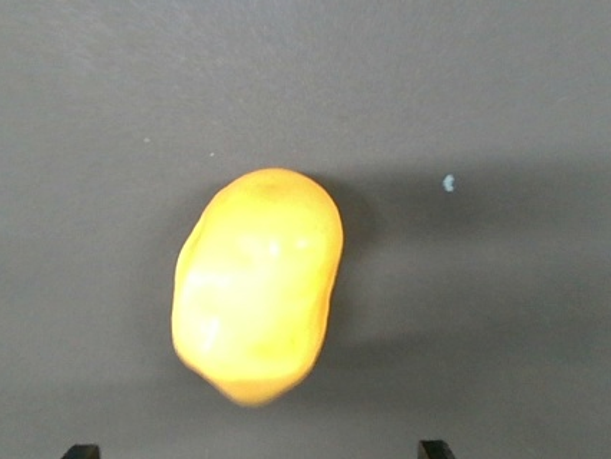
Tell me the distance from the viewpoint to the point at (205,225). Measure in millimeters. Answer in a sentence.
From the viewpoint of this photo, the point at (205,225) is 218 mm away.
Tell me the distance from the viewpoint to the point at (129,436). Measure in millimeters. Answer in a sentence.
From the viewpoint of this photo, the point at (129,436) is 267 mm away.
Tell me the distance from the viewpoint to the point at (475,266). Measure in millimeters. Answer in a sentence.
From the viewpoint of this photo, the point at (475,266) is 246 mm away.
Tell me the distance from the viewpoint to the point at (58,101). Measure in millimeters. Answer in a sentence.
From the viewpoint of this photo, the point at (58,101) is 232 mm away.
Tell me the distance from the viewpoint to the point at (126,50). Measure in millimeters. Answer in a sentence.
From the viewpoint of this photo, the point at (126,50) is 228 mm away.
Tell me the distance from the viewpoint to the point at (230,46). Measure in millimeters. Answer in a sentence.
From the viewpoint of this photo, the point at (230,46) is 227 mm away.
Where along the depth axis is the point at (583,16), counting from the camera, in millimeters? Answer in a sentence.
Seen from the camera, the point at (583,16) lies at a depth of 223 mm.
